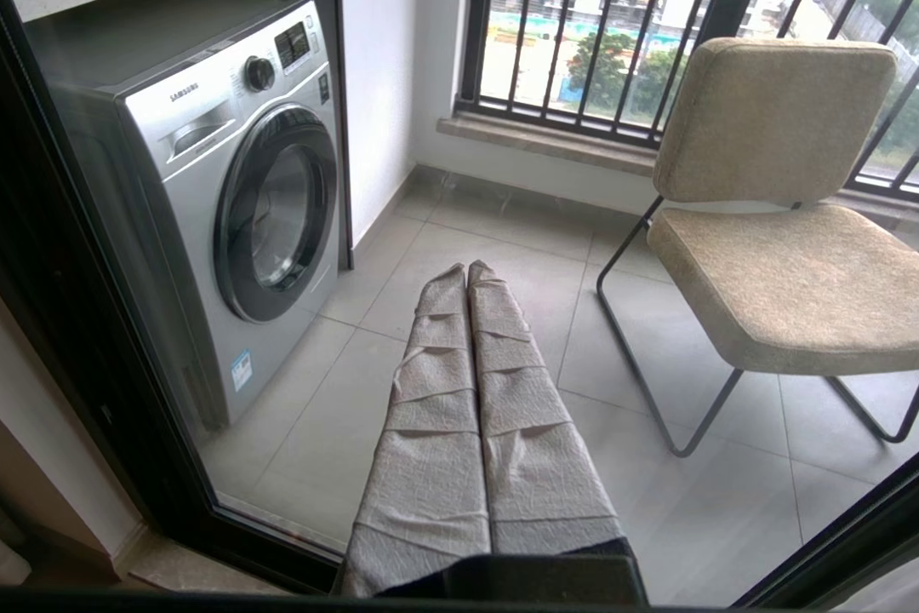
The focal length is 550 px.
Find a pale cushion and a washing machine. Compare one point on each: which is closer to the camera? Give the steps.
Pale cushion: at (779, 100), depth ~ 129.0 cm
Washing machine: at (192, 88), depth ~ 87.1 cm
Depths: 87.1 < 129.0
Closer: washing machine
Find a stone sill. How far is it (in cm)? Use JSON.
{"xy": [896, 214], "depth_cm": 162.3}
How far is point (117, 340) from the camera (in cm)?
74.4
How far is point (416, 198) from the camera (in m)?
2.048
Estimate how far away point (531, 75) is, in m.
1.851
